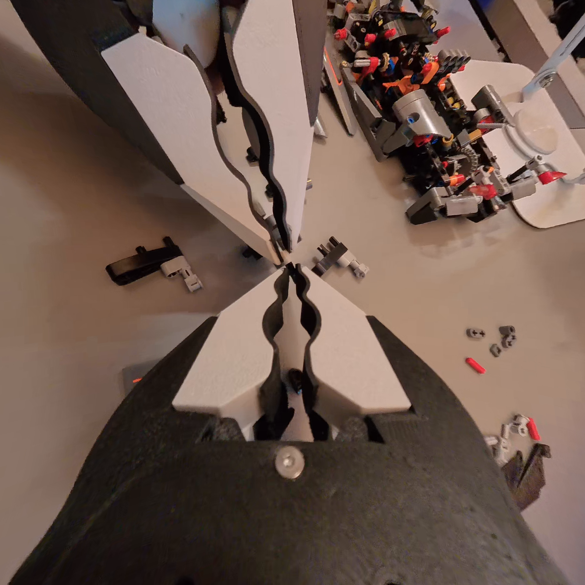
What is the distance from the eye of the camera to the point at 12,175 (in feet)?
0.48

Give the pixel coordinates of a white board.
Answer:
(538, 196)

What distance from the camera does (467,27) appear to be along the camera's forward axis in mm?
327

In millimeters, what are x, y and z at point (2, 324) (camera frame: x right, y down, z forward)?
(-151, 17, 128)

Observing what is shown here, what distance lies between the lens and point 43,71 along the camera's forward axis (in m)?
0.17

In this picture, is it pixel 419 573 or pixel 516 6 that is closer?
pixel 419 573

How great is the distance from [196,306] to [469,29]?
19.62 inches

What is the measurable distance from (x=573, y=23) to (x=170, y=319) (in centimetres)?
245.7

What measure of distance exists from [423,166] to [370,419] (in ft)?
0.75

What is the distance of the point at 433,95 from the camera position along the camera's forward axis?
21.8cm

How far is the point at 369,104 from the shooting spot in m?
0.22

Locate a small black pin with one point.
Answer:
[293, 274]

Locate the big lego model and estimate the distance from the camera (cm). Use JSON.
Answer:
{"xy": [443, 126], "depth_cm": 18.4}

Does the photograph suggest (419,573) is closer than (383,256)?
Yes

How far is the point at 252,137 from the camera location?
5.66 inches

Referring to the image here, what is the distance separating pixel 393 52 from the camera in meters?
0.23

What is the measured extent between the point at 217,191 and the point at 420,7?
0.30 meters

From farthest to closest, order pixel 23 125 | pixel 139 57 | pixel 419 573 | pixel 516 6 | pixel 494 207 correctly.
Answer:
1. pixel 516 6
2. pixel 494 207
3. pixel 23 125
4. pixel 139 57
5. pixel 419 573

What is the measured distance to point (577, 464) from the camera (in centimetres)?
19.4

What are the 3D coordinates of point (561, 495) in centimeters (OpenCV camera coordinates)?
(20.2, 15.2, 18.4)
